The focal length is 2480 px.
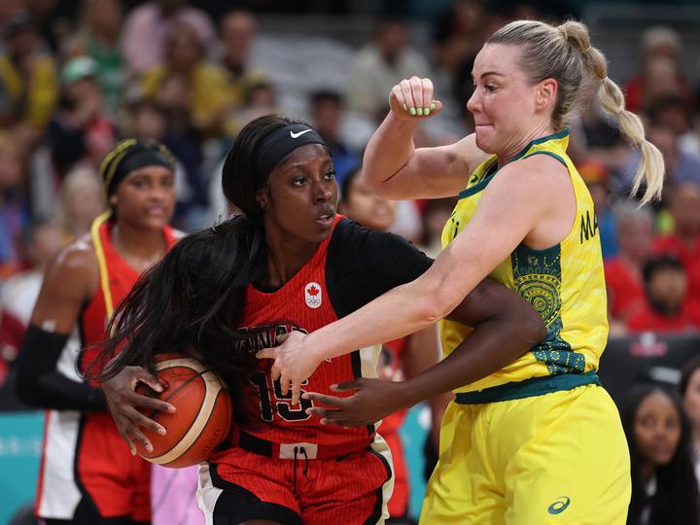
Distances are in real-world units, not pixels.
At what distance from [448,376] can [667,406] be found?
17.3 ft

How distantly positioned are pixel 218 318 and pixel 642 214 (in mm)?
11741

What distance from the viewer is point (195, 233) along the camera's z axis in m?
7.55

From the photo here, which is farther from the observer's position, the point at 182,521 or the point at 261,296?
the point at 182,521

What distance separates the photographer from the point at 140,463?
940 centimetres

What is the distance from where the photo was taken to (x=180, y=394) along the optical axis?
7.15 meters

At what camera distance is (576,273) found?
275 inches

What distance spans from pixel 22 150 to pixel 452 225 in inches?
487

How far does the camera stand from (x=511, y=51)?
6982 millimetres

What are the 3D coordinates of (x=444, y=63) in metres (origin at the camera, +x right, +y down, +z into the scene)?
(0.95, -1.99, 24.78)

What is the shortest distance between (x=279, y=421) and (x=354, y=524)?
0.37 metres

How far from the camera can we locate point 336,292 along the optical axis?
7.16 metres

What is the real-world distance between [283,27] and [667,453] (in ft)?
48.6

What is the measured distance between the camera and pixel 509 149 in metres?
7.13

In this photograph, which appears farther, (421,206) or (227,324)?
(421,206)

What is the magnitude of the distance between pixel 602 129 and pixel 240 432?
15.0 m

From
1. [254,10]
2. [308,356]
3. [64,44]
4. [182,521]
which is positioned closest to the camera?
[308,356]

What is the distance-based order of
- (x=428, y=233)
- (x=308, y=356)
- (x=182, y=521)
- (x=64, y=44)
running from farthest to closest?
(x=64, y=44), (x=428, y=233), (x=182, y=521), (x=308, y=356)

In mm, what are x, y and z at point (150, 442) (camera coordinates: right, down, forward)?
(-578, 522, 7183)

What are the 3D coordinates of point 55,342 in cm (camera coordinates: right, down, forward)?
(-111, 30, 935)

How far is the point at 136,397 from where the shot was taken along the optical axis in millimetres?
7167

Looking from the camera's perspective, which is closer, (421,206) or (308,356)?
(308,356)

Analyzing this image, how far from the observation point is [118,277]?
370 inches
